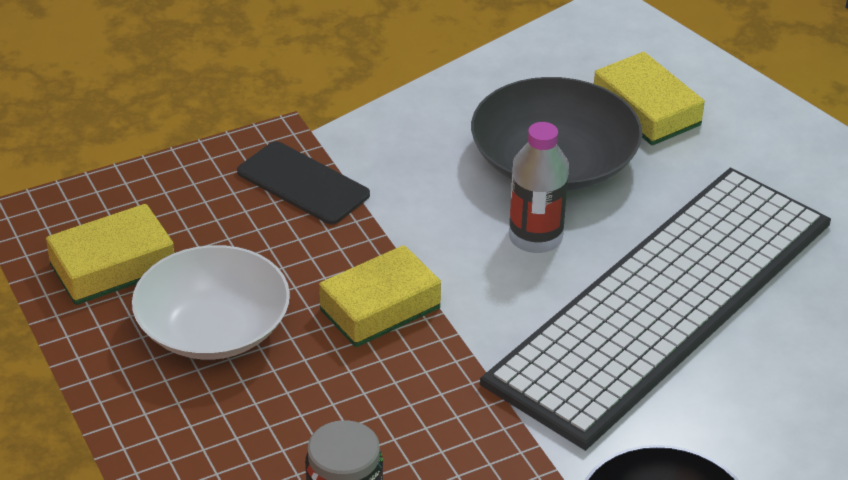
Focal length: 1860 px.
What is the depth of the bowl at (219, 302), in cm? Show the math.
Physical span: about 15.5 cm
Edge pixels: (132, 302), (288, 302)
Apparent span = 288 - 132 = 156 px
Distance = focal length * physical span / apparent span = 1860 * 15.5 / 156 = 184.8 cm
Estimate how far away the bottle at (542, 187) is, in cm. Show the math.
Physical span: about 5.6 cm
Edge pixels: (512, 185), (566, 189)
Apparent span = sqrt((566 - 512)^2 + (189 - 185)^2) = 54 px
Distance = focal length * physical span / apparent span = 1860 * 5.6 / 54 = 192.9 cm
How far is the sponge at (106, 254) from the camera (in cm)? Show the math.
Physical span: about 11.9 cm
Edge pixels: (56, 272), (166, 234)
Apparent span = sqrt((166 - 56)^2 + (272 - 234)^2) = 116 px
Distance = focal length * physical span / apparent span = 1860 * 11.9 / 116 = 190.8 cm
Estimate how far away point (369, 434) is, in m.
1.63
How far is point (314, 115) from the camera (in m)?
3.21
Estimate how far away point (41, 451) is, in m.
2.62
